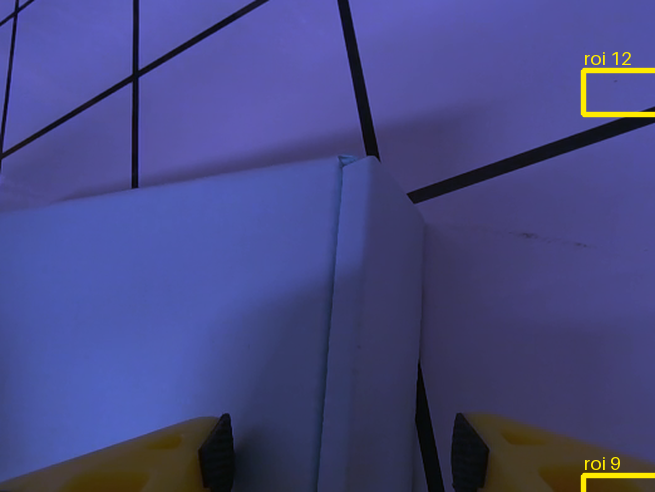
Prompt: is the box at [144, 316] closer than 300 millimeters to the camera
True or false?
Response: True.

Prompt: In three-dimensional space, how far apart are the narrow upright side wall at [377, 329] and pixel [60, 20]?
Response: 265 millimeters or so.

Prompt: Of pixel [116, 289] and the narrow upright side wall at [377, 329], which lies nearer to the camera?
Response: Looks like the narrow upright side wall at [377, 329].

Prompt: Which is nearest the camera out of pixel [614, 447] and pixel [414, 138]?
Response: Going with pixel [614, 447].

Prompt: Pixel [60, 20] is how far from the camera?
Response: It's 267 millimeters away.

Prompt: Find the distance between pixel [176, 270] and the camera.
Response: The camera is 114 millimeters from pixel [176, 270].

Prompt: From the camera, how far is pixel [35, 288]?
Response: It's 138 millimeters away.

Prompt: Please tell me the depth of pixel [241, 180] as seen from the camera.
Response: Estimated at 112 millimeters.

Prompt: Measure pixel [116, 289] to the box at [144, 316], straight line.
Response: 13 millimeters

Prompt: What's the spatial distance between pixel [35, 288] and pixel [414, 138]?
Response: ~115 millimeters

